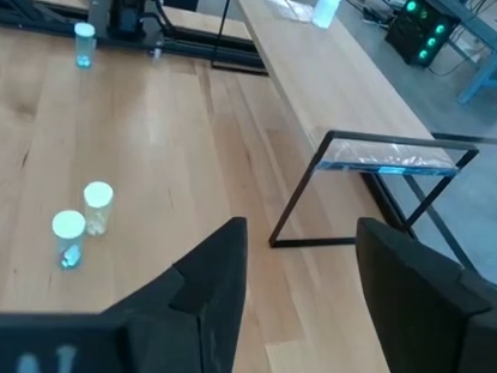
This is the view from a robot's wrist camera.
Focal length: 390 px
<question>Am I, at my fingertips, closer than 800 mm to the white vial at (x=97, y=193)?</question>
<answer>Yes.</answer>
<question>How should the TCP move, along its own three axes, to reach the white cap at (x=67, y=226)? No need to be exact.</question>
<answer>Left by 184 mm, down by 110 mm and forward by 210 mm.</answer>
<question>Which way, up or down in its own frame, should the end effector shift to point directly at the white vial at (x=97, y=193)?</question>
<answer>Down.</answer>
